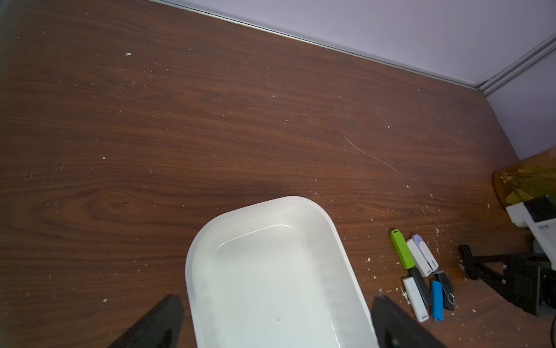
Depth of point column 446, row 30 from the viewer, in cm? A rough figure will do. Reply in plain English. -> Close to 48 centimeters.
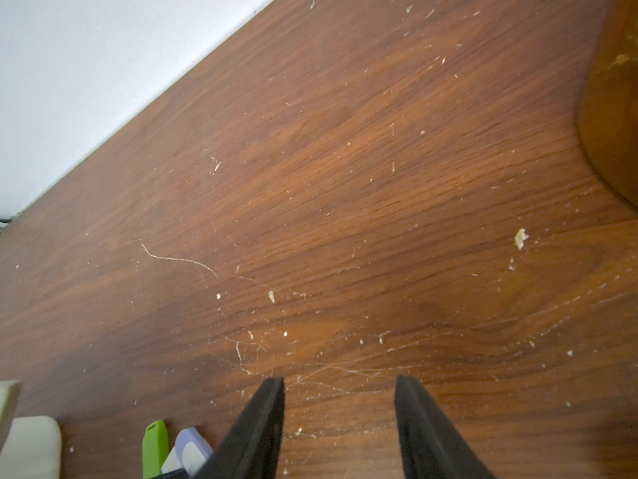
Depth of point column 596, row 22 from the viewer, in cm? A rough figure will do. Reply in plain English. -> Close to 16 centimeters.
